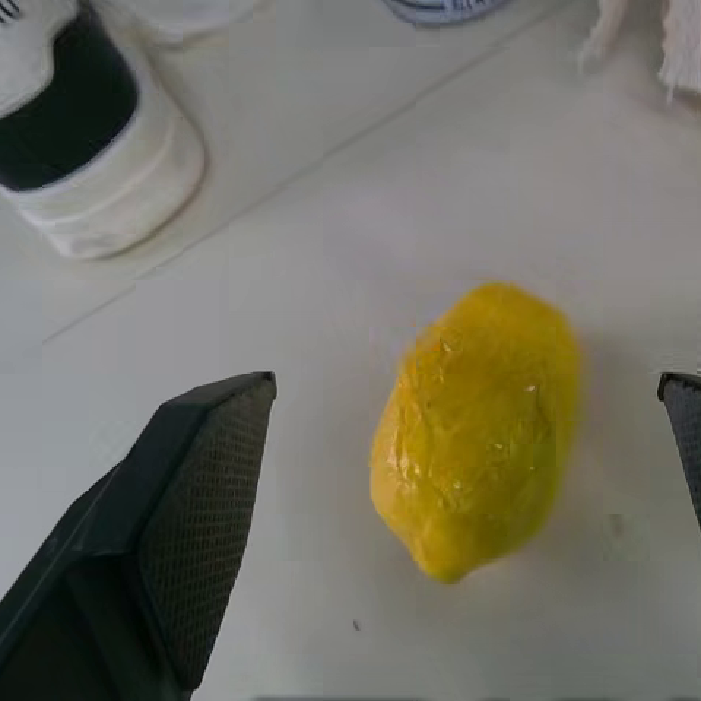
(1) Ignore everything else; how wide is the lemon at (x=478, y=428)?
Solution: 4.5 centimetres
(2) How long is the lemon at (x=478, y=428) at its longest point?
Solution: 7.3 centimetres
